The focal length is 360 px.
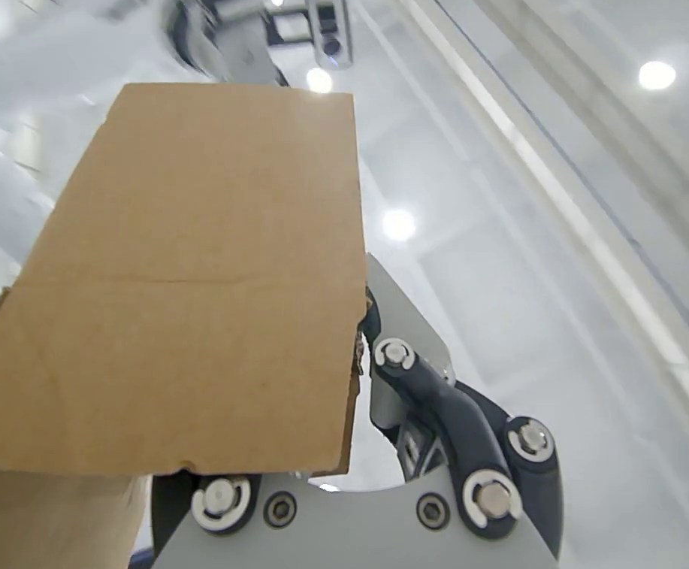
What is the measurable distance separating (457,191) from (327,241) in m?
5.76

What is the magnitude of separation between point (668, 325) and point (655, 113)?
2.36 metres

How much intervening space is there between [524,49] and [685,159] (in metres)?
2.57

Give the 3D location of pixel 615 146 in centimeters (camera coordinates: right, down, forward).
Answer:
(343.5, -173.0, 422.3)

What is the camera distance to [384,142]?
18.813 feet

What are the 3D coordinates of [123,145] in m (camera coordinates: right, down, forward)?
(-0.063, -0.039, 0.099)

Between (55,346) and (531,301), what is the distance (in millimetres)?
5547

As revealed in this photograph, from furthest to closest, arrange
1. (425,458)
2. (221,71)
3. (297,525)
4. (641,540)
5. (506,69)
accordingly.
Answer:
(506,69)
(641,540)
(221,71)
(425,458)
(297,525)

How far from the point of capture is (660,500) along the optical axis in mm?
3960

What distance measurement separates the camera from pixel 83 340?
72 millimetres

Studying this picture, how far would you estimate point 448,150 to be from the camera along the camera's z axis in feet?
18.04

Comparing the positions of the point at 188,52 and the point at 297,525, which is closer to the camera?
the point at 297,525

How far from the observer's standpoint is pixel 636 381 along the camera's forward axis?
4.24 metres

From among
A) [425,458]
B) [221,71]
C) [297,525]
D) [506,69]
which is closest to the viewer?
[297,525]

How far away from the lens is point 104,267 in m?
0.08

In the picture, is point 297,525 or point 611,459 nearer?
point 297,525

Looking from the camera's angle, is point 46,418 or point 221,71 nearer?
point 46,418

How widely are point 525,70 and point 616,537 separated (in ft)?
19.65

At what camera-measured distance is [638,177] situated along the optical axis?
13.475 feet

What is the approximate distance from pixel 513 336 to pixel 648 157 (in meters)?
2.74

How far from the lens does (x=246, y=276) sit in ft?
0.26

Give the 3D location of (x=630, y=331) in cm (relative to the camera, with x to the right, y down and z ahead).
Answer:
(338.1, 56.0, 409.0)

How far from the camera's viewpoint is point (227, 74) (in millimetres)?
263
